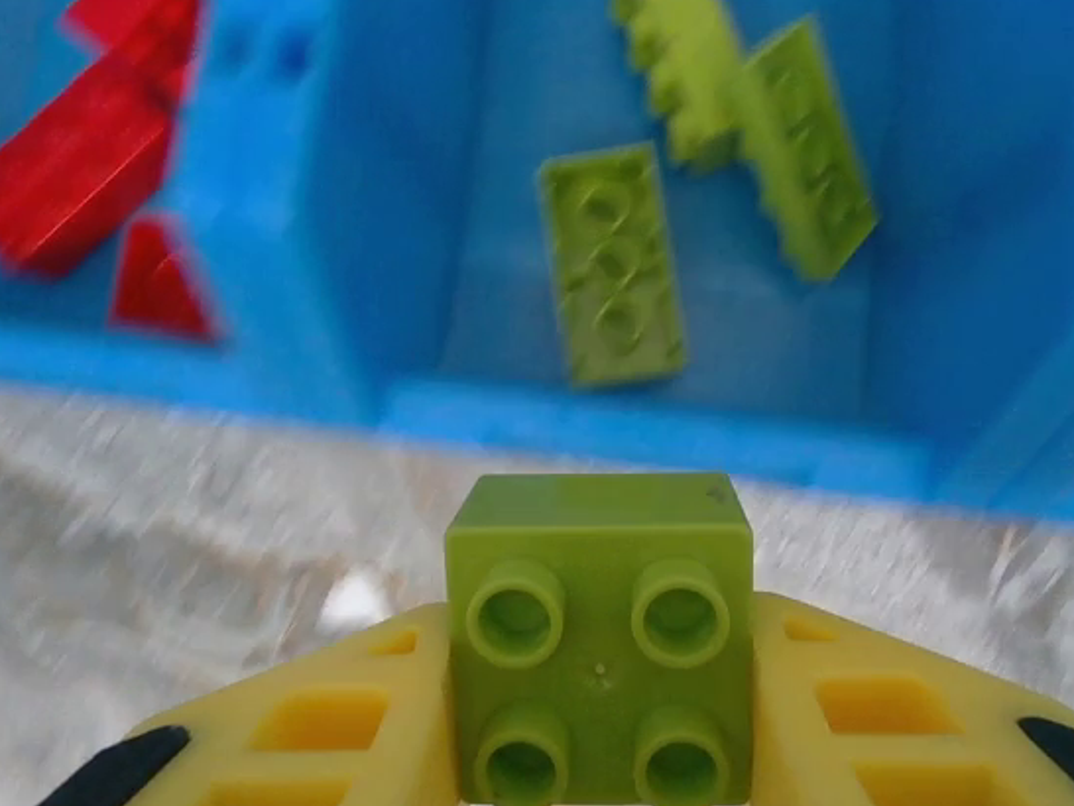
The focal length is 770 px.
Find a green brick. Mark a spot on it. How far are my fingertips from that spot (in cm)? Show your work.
Where the fingertips would meet: pixel (599, 639), depth ≈ 9.3 cm
Green brick: pixel (602, 657), depth ≈ 7.9 cm
Ahead = object depth − fingertip depth = 7.9 − 9.3 = -1.4 cm
Right of the fingertips ≈ 0.0 cm
Down from the fingertips ≈ -0.4 cm
Straight-line distance = √(ahead² + right² + down²) = √((-1.4)² + 0.0² + (-0.4)²) = 1.5 cm
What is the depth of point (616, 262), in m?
0.214
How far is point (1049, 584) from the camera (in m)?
0.222
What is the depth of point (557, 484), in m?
0.092
